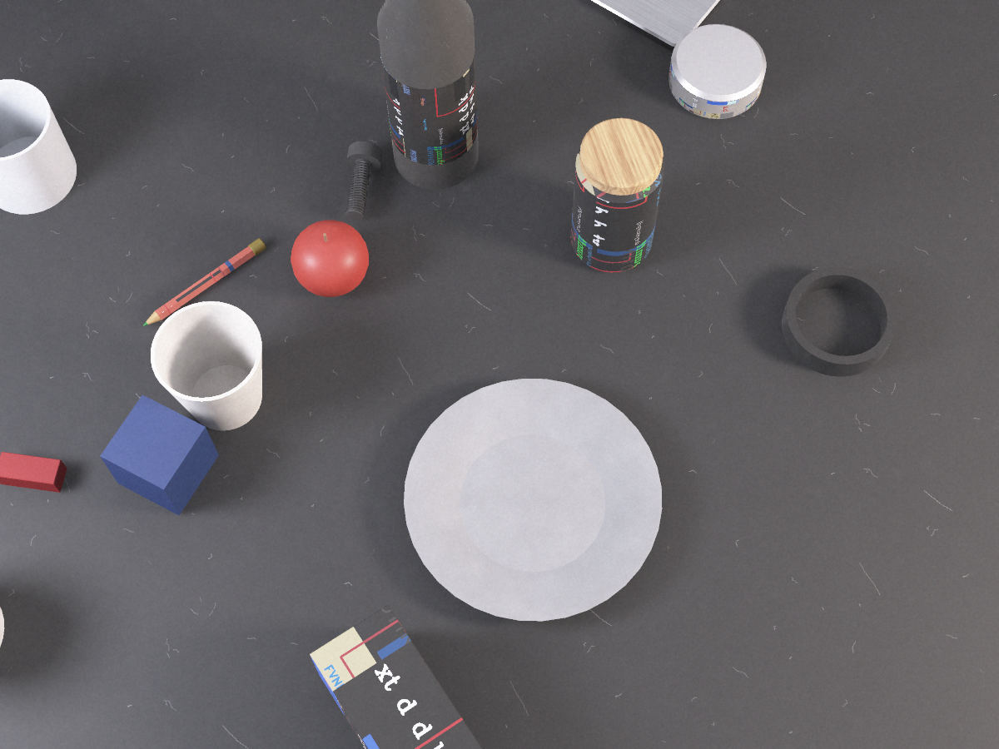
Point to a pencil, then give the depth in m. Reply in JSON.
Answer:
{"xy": [206, 281], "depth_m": 1.294}

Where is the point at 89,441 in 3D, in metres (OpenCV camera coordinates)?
(-0.336, 0.055, 1.243)

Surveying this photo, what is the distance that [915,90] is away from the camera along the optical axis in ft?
4.541

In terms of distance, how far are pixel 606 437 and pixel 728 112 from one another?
336 millimetres

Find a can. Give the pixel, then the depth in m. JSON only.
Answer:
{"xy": [717, 71], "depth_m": 1.352}

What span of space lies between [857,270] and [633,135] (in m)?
0.234

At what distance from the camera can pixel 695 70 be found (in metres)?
1.353

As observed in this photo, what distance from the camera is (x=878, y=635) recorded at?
3.837 feet

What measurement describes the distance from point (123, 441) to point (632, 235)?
0.440 m

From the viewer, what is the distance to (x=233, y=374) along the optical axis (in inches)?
49.74

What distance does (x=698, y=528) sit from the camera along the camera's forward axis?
1.207m

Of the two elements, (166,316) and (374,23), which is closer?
(166,316)

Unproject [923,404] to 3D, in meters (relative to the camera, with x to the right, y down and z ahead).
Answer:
(0.350, 0.024, 1.252)

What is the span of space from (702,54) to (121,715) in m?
0.749

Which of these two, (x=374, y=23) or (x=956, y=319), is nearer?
(x=956, y=319)

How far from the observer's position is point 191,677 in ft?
3.804

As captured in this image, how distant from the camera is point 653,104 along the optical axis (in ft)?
4.526

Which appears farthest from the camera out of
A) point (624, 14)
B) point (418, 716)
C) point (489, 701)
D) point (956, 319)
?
point (624, 14)

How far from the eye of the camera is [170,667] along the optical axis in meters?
1.163
